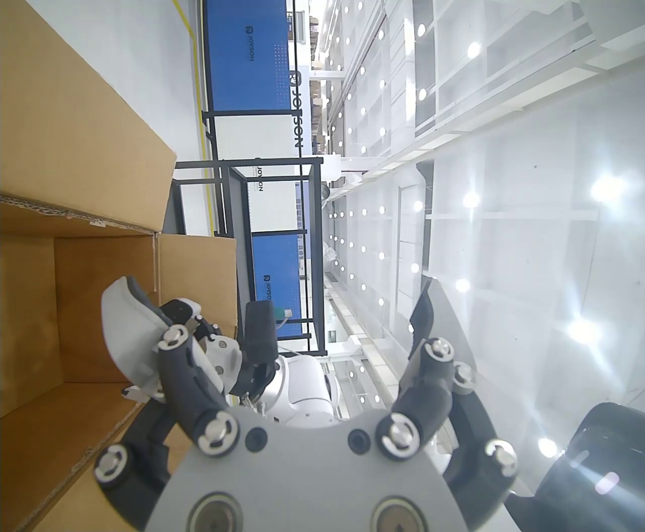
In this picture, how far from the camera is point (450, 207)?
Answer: About 448 cm
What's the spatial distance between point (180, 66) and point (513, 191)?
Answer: About 456 cm
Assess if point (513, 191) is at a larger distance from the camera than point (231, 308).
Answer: Yes
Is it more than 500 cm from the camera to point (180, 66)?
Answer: No
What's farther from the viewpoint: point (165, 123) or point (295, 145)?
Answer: Point (295, 145)
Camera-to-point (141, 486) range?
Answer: About 6 cm
